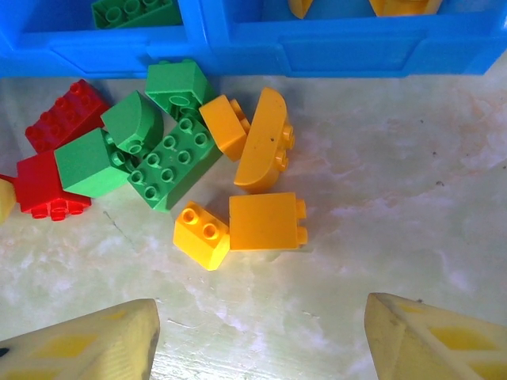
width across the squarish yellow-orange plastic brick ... 40 millimetres
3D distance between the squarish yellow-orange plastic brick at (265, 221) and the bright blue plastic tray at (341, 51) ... 103 millimetres
